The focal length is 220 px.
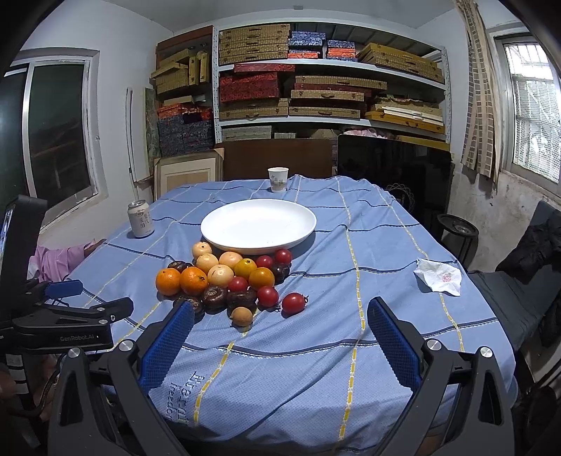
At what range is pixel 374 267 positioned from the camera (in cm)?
36.1

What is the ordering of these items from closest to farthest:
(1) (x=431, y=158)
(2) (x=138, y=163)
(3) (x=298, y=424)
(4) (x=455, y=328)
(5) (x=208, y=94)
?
(3) (x=298, y=424), (4) (x=455, y=328), (1) (x=431, y=158), (2) (x=138, y=163), (5) (x=208, y=94)

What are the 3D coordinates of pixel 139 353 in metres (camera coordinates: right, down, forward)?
(-0.055, 0.045, 0.062)

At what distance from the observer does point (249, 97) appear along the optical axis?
4.176 ft

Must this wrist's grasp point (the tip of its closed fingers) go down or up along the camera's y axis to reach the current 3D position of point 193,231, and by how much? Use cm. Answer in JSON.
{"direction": "up", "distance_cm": 5.6}

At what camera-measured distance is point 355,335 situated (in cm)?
22.8

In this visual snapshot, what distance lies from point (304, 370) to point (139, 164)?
1.887 m

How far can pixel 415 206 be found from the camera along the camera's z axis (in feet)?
4.837

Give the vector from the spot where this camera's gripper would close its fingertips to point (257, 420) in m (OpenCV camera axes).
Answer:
(-0.024, 0.132, 0.019)

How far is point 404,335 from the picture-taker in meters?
0.073

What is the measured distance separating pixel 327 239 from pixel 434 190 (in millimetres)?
1552

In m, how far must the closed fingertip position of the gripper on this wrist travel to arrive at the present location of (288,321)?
0.149

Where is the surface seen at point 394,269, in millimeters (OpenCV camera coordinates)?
(205, 55, 353)

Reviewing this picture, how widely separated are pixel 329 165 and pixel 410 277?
1.347 meters

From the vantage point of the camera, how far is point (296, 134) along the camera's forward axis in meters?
1.533

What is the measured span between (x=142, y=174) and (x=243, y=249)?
1682 mm

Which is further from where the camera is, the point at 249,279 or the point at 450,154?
the point at 450,154

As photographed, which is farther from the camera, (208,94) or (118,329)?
(208,94)

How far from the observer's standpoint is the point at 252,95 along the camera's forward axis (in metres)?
1.265

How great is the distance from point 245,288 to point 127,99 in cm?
181.0

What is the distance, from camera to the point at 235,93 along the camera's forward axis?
4.127 ft

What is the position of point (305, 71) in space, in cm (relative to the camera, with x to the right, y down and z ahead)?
(18.7, -130.8, 130.2)

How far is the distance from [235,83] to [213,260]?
1.441m

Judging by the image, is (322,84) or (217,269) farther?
(322,84)

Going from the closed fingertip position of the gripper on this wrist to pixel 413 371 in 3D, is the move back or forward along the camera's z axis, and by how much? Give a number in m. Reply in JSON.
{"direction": "back", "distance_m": 0.072}

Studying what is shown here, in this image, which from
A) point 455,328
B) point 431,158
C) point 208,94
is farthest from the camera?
point 208,94

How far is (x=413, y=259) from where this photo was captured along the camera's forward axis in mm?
368
